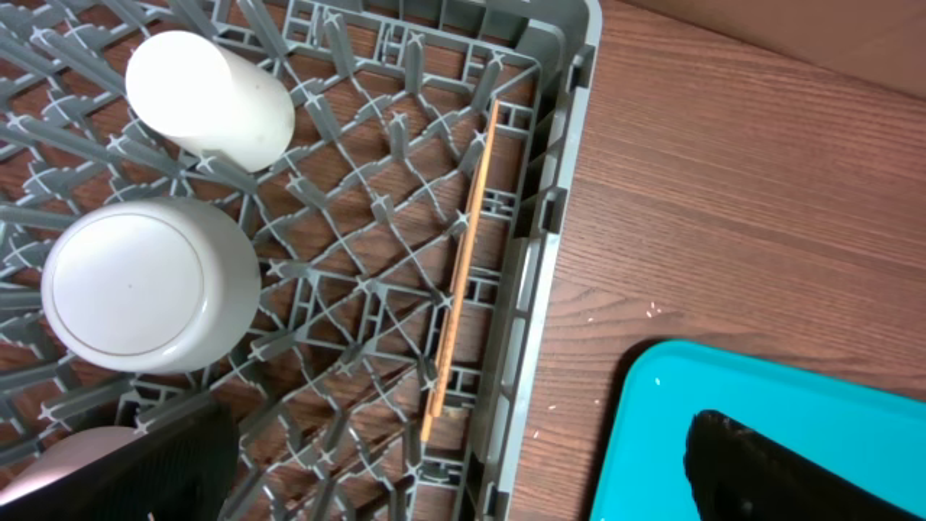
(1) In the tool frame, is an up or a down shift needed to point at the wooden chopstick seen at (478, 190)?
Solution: down
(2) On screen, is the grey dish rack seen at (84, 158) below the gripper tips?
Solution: no
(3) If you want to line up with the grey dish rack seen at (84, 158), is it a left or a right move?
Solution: left
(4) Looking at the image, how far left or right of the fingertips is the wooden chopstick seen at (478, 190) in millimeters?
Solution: right by 10 mm
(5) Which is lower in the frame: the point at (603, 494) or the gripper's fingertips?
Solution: the point at (603, 494)
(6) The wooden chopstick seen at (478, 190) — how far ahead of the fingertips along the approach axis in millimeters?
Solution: 250 mm
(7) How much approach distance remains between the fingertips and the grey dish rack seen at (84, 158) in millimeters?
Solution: 246 mm
